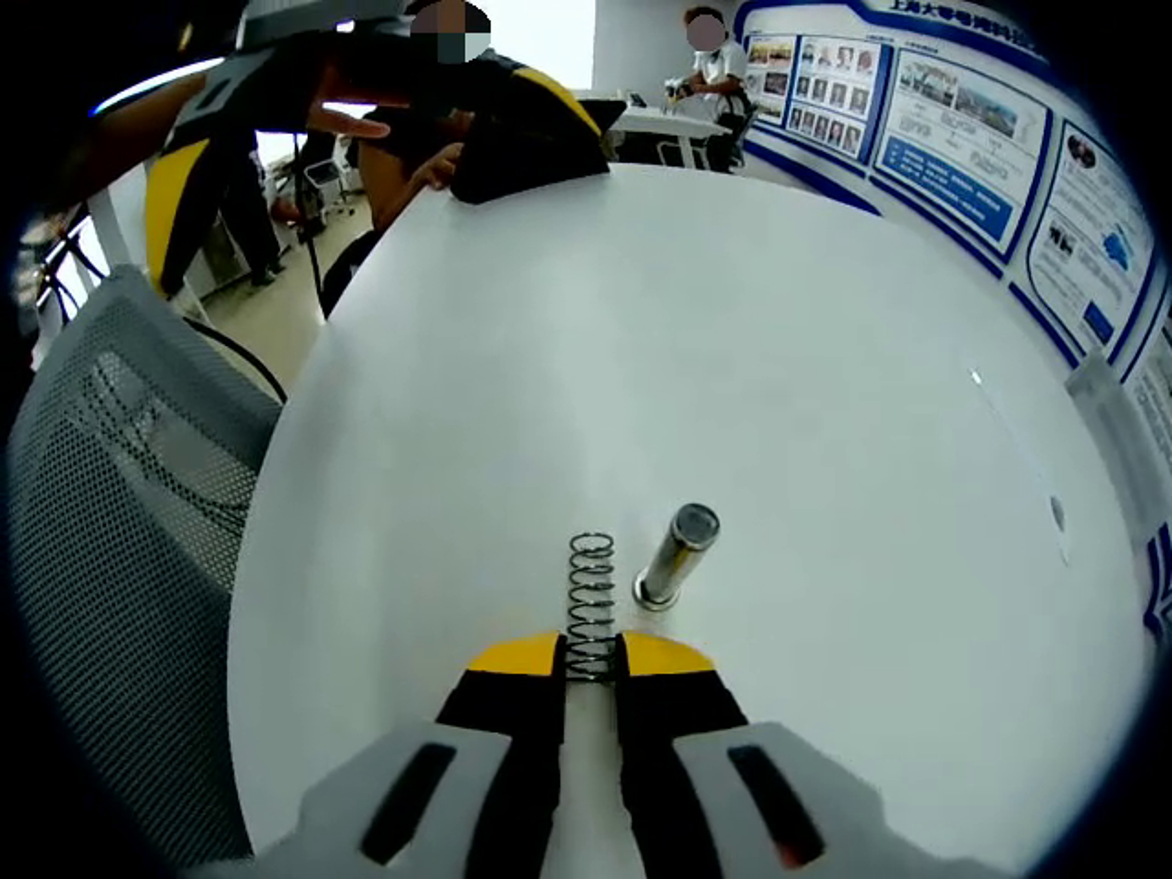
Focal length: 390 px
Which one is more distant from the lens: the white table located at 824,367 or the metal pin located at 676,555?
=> The white table is the more distant one.
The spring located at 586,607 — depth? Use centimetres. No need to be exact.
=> 13 centimetres, roughly.
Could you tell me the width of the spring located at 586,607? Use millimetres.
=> Approximately 17 millimetres.
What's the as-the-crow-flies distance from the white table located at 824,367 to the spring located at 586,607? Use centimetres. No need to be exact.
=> The distance is about 20 centimetres.
